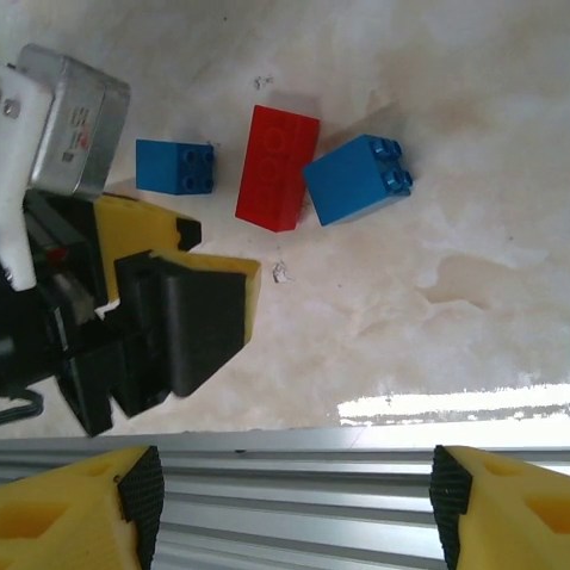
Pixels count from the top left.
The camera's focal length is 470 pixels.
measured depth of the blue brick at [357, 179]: 22.1 cm
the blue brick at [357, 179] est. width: 4.6 cm
